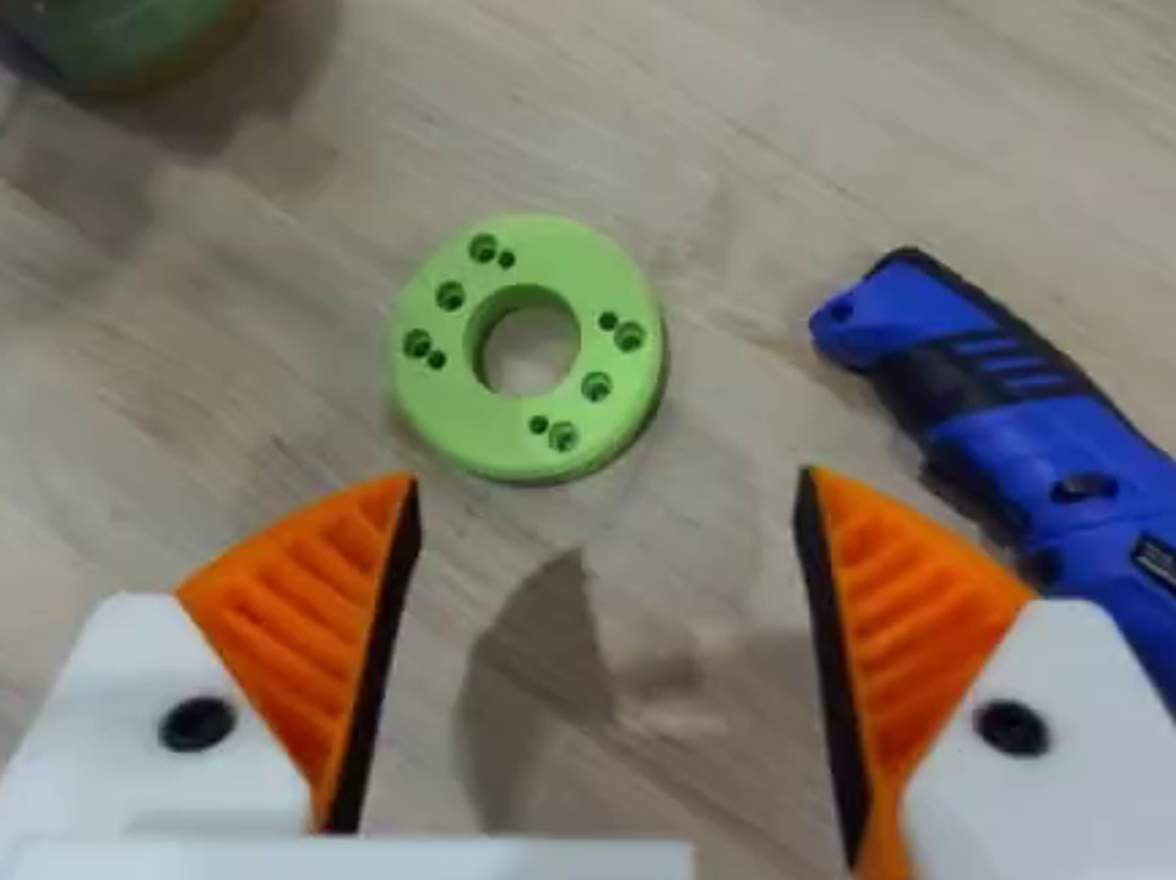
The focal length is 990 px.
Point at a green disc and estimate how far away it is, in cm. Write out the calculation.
Pixel: (530, 262)
Edge pixels: (389, 350), (664, 350)
Size in the image = 664 - 389 = 275 px
Real size ≈ 8.9 cm
Depth = focal length × real size / size in the image = 990 × 8.9 / 275 = 32.0 cm
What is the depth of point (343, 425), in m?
0.341
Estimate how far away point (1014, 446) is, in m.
0.281
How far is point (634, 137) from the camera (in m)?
0.352
